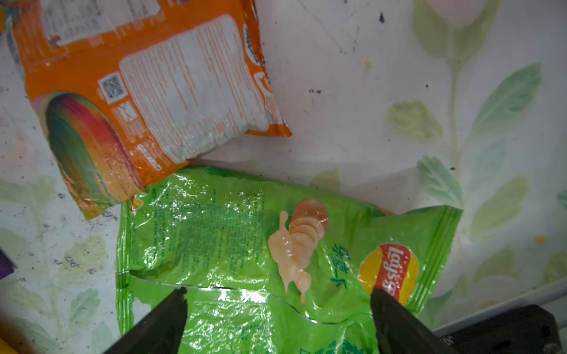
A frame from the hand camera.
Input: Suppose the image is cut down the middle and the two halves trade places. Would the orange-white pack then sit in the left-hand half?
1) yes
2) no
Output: 2)
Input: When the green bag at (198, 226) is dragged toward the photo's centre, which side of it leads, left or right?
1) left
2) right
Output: 2)
